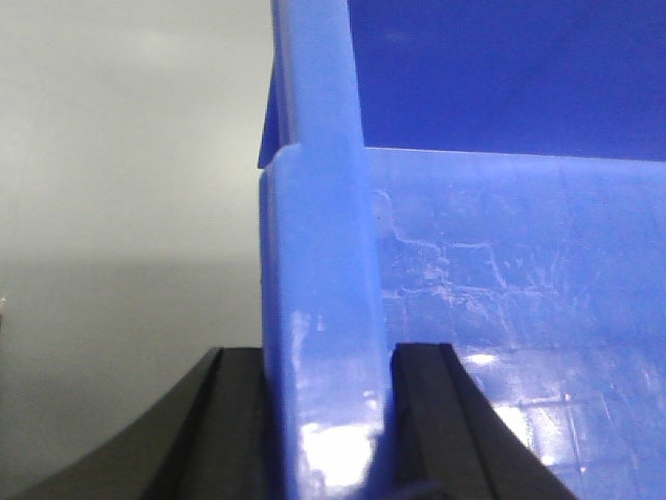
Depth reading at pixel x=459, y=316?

Around 29.0 cm.

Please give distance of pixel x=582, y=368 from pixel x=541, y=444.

Around 4.8 cm.

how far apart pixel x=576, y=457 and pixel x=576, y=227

Around 13.3 cm.

